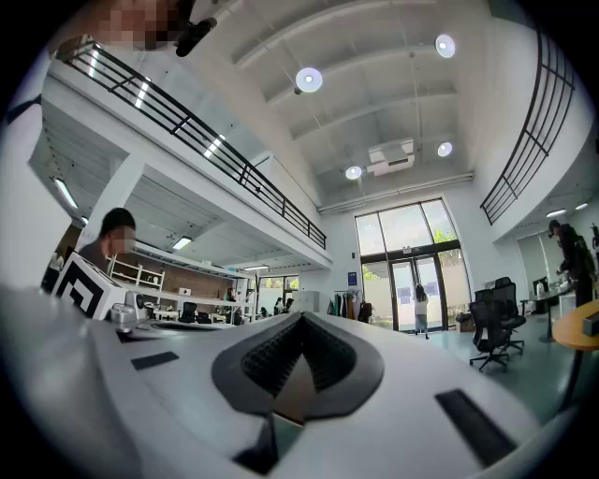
Order point 189,233 and point 344,136 by distance to the camera: which is closest?
[a] point 189,233 [b] point 344,136
a
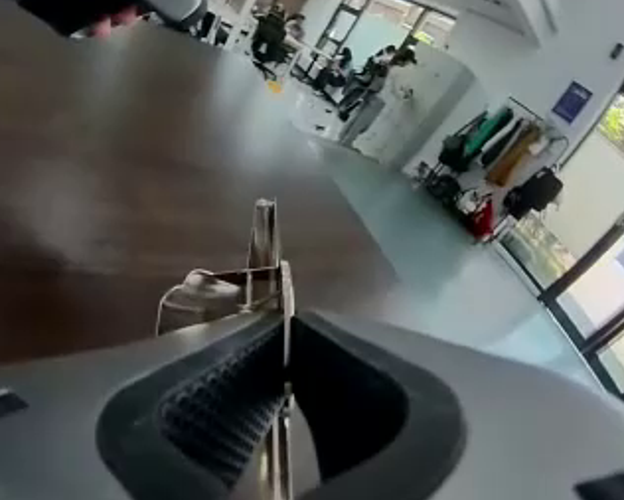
Order point 350,168 and point 295,216 by distance to the camera: which is closest?
[a] point 350,168 [b] point 295,216
b
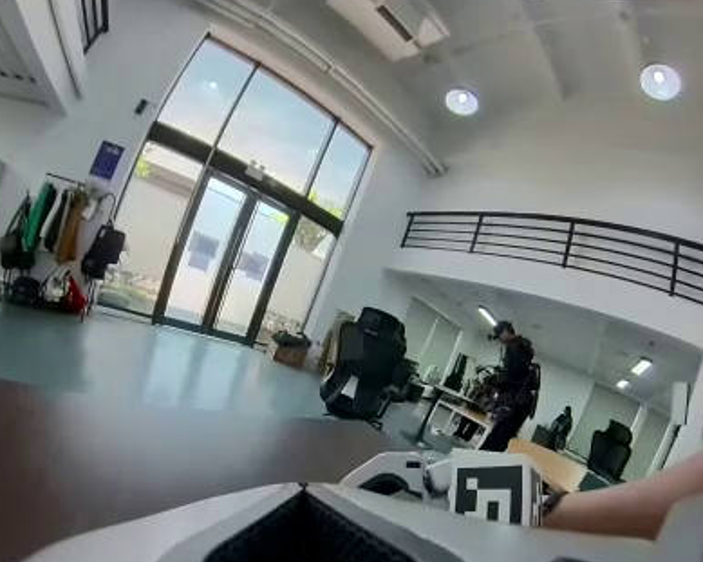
Order point 487,232 and point 463,168 by distance to the camera: which is closest?
[a] point 463,168 [b] point 487,232
b
